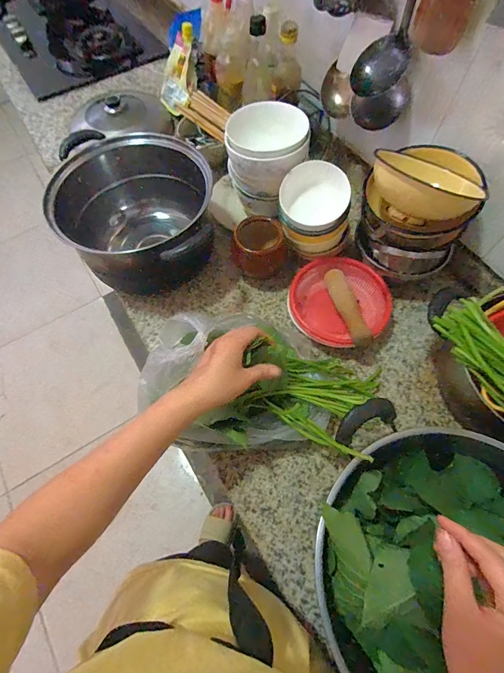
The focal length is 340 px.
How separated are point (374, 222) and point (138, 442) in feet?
1.639

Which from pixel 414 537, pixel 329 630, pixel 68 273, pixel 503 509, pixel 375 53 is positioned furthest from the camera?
pixel 68 273

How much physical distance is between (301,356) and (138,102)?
736mm

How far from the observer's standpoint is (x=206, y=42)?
0.825 metres

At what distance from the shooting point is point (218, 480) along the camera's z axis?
0.522 metres

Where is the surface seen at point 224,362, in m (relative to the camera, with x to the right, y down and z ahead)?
(-0.032, 0.030, 0.391)

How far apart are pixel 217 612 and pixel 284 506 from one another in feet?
0.571

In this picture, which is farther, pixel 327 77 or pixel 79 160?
pixel 327 77

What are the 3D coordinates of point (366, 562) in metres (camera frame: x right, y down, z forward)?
(0.130, 0.256, 0.387)

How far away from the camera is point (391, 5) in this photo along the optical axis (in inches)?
21.68

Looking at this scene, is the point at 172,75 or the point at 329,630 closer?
the point at 329,630

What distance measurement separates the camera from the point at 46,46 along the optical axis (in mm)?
1105

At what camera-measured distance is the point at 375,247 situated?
0.609 meters

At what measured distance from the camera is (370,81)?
0.583 metres

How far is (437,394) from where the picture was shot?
583mm

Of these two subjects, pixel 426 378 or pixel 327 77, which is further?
pixel 327 77

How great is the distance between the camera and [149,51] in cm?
108.0

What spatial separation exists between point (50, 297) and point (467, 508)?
1.833 m

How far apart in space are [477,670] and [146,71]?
138.0cm

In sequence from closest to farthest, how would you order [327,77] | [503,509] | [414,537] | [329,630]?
[329,630], [414,537], [503,509], [327,77]

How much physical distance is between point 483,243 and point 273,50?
0.576 m

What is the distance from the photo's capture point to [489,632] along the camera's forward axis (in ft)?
0.805

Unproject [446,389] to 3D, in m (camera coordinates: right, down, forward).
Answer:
(0.332, 0.090, 0.583)
